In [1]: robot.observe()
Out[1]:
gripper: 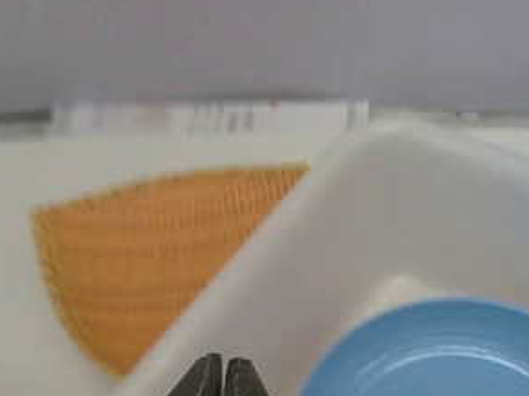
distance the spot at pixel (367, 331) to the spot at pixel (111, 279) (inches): 8.7
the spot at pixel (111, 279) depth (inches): 21.8
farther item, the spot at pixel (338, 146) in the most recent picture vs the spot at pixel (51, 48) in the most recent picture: spot at pixel (51, 48) in the most recent picture
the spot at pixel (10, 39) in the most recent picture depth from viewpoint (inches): 27.1
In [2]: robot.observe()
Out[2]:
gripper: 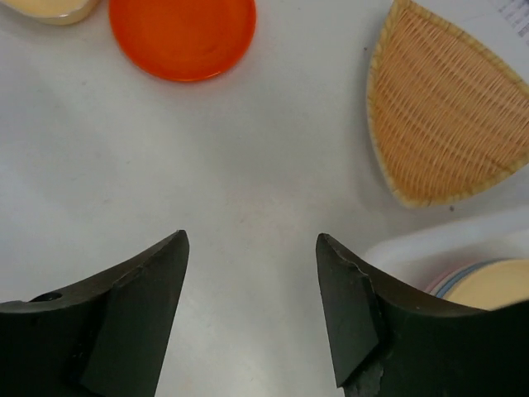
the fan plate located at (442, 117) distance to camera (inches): 14.3
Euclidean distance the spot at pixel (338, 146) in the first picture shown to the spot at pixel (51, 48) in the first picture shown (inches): 14.2
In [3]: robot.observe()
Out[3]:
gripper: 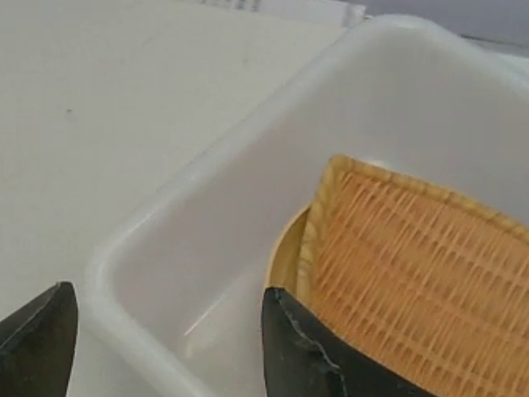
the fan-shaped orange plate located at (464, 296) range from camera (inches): 16.4
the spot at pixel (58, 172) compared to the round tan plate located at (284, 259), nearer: round tan plate located at (284, 259)
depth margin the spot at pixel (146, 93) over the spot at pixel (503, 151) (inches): 5.3
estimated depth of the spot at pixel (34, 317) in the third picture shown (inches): 4.5
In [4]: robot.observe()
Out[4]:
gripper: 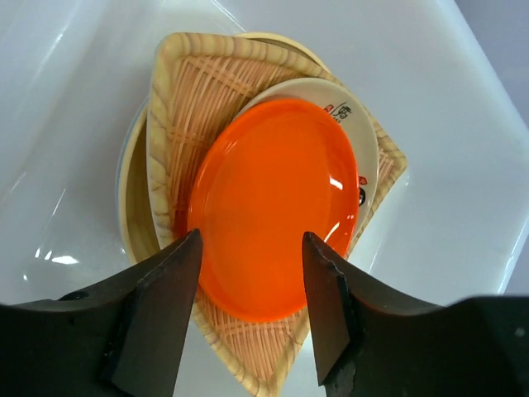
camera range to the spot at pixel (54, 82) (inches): 7.7
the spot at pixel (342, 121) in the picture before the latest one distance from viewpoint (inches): 18.3
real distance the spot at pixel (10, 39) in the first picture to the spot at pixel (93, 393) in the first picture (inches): 14.2
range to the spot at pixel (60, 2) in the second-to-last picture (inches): 25.7
